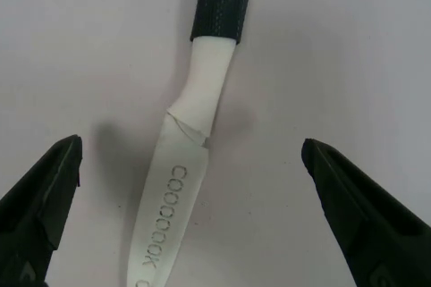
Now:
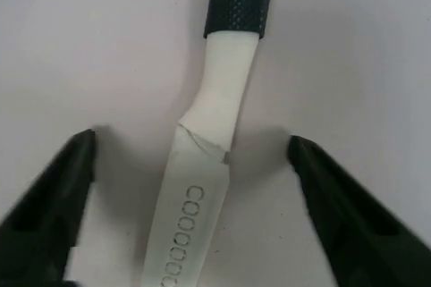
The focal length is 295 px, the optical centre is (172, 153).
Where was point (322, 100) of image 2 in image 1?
[283, 98]
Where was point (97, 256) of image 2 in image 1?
[92, 227]
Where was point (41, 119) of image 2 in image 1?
[47, 105]
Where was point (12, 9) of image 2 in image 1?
[24, 8]
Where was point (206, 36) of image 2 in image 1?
[192, 40]
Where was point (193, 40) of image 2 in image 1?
[181, 44]
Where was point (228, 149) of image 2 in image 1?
[208, 135]
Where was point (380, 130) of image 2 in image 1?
[327, 123]
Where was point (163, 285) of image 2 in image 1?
[148, 252]
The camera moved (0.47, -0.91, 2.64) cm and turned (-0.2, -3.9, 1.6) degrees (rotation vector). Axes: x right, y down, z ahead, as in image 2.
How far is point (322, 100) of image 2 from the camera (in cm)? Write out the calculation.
Same point in image 1: (283, 98)
Lens distortion: small
Without the rotation = (283, 98) rotated by (0.2, 3.9, -1.6) degrees = (305, 92)
Shift in x = 305 - 322 = -17 px
Pixels from centre = 305 - 172 = 133 px
Depth = (focal length * move right - pixels from centre * move ahead) / shift = (295 * 0.47 - 133 * 2.64) / (-17) = (138.65 - 351.12) / (-17) = -212.47 / (-17) = 12.5 cm
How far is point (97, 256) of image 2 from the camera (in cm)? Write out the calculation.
Same point in image 1: (92, 227)
Lens distortion: small
Without the rotation = (92, 227) rotated by (0.2, 3.9, -1.6) degrees = (115, 227)
Shift in y = 227 - 256 = -29 px
Pixels from centre = 227 - 153 = 74 px
Depth = (focal length * move down - pixels from centre * move ahead) / shift = (295 * (-0.91) - 74 * 2.64) / (-29) = (-268.45 - 195.36) / (-29) = -463.81 / (-29) = 16.0 cm
